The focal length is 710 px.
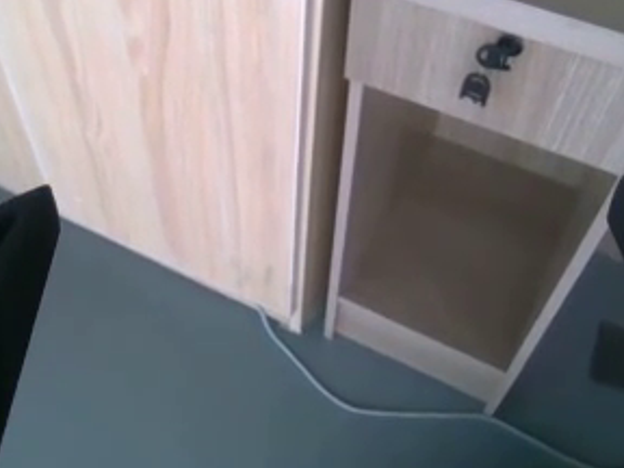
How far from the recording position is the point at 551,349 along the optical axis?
1164mm

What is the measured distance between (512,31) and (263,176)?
360mm

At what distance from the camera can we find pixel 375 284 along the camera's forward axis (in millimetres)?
1072

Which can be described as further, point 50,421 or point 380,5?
point 50,421

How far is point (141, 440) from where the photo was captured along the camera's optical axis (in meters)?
1.03

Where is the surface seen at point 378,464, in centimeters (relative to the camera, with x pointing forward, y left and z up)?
(104.2, -9.4, -33.2)

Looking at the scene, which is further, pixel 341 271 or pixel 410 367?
pixel 410 367

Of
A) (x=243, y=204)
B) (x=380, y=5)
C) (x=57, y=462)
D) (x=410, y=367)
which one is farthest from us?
(x=410, y=367)

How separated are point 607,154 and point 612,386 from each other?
595mm

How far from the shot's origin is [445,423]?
3.565 feet

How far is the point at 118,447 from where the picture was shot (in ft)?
3.36

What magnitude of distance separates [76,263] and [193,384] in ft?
1.00

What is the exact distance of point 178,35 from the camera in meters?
0.76

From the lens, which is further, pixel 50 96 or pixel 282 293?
pixel 282 293

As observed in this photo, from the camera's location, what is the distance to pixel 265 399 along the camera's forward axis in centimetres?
108.7

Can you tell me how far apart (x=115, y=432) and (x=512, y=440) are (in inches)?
22.89

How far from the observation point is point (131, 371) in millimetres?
1096

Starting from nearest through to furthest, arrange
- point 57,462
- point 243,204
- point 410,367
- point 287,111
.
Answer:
point 287,111
point 243,204
point 57,462
point 410,367

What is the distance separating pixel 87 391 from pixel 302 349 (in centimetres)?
33.6

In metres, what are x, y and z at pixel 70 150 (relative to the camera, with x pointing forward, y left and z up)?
(0.999, 0.341, 0.118)

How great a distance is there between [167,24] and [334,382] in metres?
0.60

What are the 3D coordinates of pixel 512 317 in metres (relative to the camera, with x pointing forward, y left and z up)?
(1.054, -0.287, -0.120)

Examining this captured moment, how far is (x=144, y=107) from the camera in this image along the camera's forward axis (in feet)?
2.83
